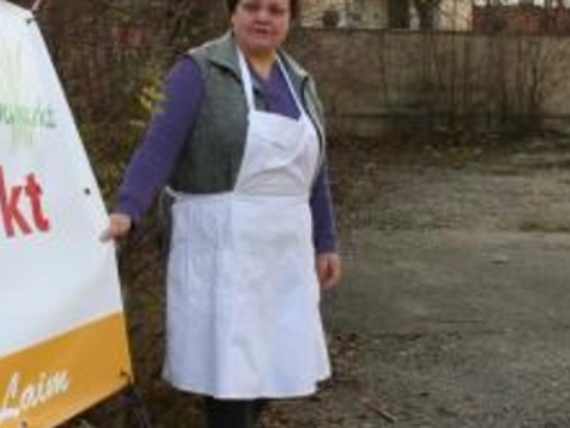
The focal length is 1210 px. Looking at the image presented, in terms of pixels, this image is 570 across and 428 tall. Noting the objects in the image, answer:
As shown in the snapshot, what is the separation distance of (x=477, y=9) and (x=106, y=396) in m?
21.4

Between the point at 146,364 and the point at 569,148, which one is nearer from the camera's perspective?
the point at 146,364

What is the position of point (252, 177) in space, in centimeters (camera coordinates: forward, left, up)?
(375, 10, 11)

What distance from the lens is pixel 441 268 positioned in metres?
9.35

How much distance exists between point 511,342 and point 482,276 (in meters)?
2.16

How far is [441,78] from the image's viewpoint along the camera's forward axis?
2022 cm

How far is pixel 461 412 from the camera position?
553 centimetres

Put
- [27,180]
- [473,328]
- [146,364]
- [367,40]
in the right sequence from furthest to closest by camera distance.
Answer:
[367,40] → [473,328] → [146,364] → [27,180]

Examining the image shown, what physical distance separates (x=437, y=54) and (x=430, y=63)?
191mm

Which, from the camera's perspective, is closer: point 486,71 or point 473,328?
point 473,328

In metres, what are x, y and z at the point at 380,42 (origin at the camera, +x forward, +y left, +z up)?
(20.16, -1.58, 2.86)

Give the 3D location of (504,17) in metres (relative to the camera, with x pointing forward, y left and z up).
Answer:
(22.38, -4.00, 3.61)

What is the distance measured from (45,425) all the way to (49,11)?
6.93 ft

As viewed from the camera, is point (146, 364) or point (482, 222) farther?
point (482, 222)

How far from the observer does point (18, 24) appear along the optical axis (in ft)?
9.82

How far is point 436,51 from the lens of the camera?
20.2 metres

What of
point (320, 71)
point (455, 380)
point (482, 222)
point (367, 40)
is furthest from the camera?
point (367, 40)

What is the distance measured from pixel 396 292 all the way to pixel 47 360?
18.8 feet

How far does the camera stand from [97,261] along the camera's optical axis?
3.14 meters

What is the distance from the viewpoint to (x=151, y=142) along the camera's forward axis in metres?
3.68

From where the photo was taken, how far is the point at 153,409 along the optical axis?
4.28 meters

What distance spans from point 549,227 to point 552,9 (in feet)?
38.1

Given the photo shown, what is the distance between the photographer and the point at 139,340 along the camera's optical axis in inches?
166
